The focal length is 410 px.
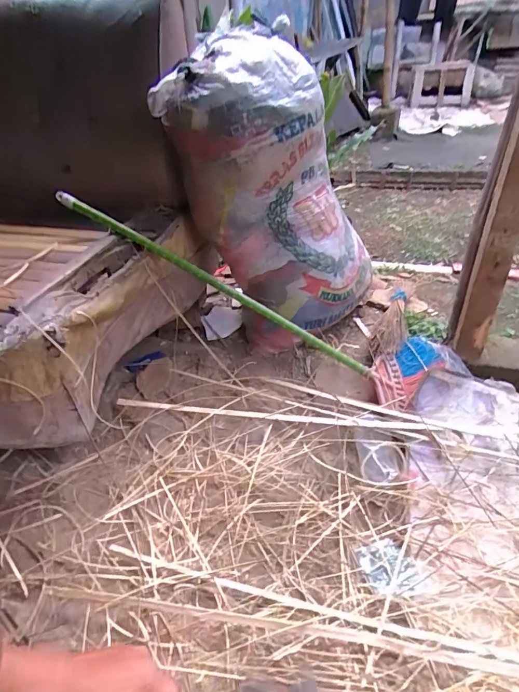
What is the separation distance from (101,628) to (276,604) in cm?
24.8

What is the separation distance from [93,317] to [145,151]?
1.351 ft

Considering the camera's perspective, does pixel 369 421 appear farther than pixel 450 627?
Yes

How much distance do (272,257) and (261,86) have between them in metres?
0.343

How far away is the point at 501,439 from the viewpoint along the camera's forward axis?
0.834 meters

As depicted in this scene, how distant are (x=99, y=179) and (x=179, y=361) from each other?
0.540 meters

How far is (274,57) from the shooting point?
0.819 metres

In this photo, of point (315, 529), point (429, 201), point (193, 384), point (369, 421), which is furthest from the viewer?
point (429, 201)

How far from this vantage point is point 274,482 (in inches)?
29.94

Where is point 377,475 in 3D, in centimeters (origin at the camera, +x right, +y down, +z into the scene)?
(23.0, 25.5, 80.6)

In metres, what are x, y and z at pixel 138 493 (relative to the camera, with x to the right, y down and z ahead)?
(-0.214, 0.261, 0.727)

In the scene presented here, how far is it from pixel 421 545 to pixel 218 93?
0.843m

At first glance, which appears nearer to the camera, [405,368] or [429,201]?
[405,368]

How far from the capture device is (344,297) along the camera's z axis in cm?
107.6

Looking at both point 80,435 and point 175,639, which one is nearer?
point 175,639

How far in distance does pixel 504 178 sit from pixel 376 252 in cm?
130.8

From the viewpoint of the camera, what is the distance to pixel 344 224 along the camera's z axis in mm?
1124

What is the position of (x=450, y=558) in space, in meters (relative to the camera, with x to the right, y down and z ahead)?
(0.309, 0.345, 0.665)

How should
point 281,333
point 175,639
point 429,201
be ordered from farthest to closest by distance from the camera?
1. point 429,201
2. point 281,333
3. point 175,639

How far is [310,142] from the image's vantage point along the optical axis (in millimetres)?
906

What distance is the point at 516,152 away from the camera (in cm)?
77.5

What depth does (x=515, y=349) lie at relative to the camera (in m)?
1.016

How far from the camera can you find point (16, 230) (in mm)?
934
